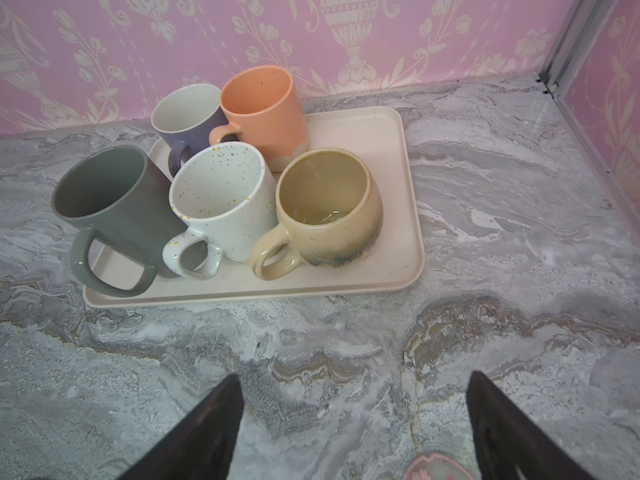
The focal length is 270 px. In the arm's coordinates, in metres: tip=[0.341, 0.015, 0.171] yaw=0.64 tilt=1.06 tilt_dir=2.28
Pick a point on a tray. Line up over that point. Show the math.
Tray: at (367, 131)
Where the gripper would land: (371, 411)
Gap right in the picture ≈ 0.010 m
Gap up in the picture ≈ 0.327 m
Picture right, in the arm's axes = (cos(yaw), sin(yaw)) = (cos(0.64), sin(0.64)) = (0.802, 0.597)
Picture up, in the arm's axes = (-sin(yaw), cos(yaw)) = (-0.597, 0.802)
Move = gap right * picture right + gap up * picture up = 0.010 * (0.802, 0.597) + 0.327 * (-0.597, 0.802) = (-0.187, 0.268) m
Goal = tip + move = (0.341, 0.015) + (-0.187, 0.268) = (0.154, 0.283) m
Distance to move = sqrt((-0.187)^2 + 0.268^2) = 0.327 m
Lined up to begin with (within 0.02 m)? 0.327 >= 0.02, so no
